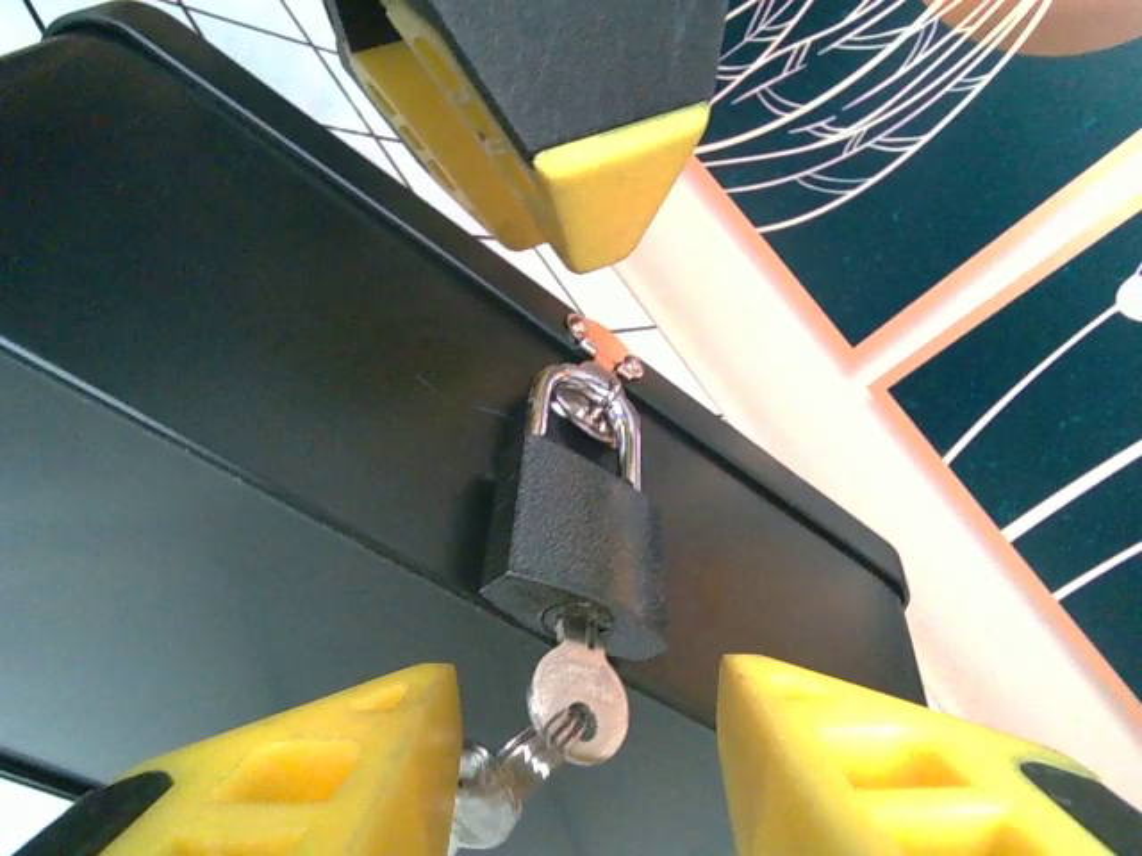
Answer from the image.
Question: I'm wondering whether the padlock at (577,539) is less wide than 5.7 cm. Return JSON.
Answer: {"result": true}

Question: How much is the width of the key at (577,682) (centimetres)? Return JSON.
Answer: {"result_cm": 1.4}

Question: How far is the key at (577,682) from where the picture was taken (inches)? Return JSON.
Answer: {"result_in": 4.1}

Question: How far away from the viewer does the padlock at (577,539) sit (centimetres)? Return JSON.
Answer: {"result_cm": 11.1}

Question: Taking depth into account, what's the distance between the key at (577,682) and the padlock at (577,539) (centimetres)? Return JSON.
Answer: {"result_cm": 2.1}

